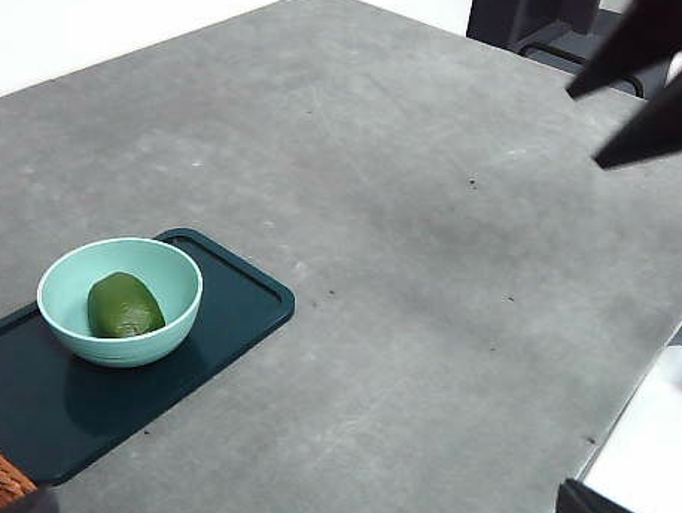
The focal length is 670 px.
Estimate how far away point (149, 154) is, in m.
0.776
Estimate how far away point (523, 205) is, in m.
0.744
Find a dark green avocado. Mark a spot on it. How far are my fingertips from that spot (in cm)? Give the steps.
Where the fingertips would meet: at (316, 501), depth ≈ 12.3 cm
Dark green avocado: at (124, 303), depth ≈ 53.3 cm
Forward = object depth - fingertip depth = 53.3 - 12.3 = 41.0 cm
Right of the fingertips ≈ -14.8 cm
Down from the fingertips ≈ -5.8 cm
Distance = sqrt(forward^2 + right^2 + down^2) = sqrt(41.0^2 + (-14.8)^2 + (-5.8)^2) = 44.0 cm
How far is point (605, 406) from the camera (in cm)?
54.0
